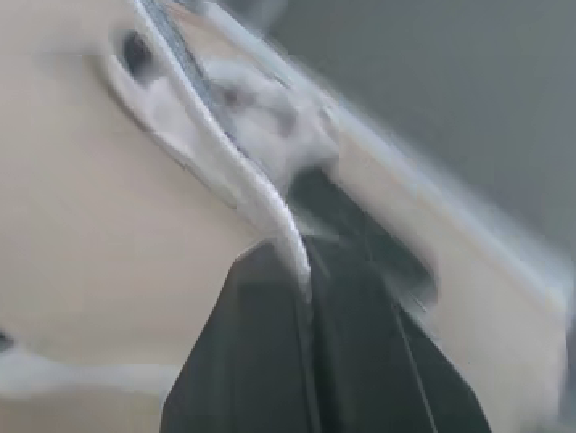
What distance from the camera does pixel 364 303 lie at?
2.84 inches

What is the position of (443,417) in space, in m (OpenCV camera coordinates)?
(0.015, 0.020, 0.063)

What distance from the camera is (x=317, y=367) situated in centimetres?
6.7

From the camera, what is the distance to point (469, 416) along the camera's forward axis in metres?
0.064

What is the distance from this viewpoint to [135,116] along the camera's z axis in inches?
16.00

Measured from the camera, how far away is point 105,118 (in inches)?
15.18

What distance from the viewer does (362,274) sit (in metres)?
0.077

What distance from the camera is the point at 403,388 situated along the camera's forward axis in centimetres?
6.4

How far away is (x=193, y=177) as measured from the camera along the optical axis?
1.308 feet

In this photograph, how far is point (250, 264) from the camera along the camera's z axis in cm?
7.7
